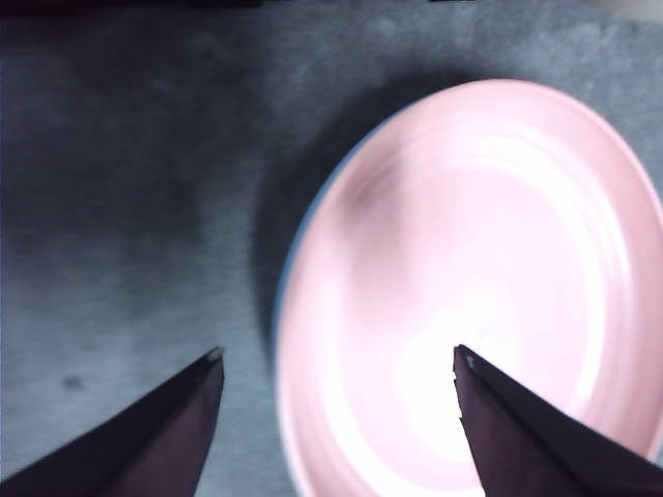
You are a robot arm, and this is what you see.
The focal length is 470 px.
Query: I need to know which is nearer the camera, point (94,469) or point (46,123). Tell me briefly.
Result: Out of point (94,469) and point (46,123), closest to the camera is point (94,469).
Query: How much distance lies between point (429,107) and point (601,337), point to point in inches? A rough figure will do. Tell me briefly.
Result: distance from point (429,107) to point (601,337) is roughly 6 inches
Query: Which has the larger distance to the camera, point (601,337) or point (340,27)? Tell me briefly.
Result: Of point (601,337) and point (340,27), the camera is farther from point (601,337).
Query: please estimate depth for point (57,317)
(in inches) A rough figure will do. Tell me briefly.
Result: The distance between the lens and point (57,317) is 6 inches.
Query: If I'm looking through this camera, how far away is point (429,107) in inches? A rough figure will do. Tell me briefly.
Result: Point (429,107) is at a depth of 6 inches.
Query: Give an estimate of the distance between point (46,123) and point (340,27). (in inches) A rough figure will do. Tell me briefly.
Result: The actual distance between point (46,123) and point (340,27) is close to 4 inches.
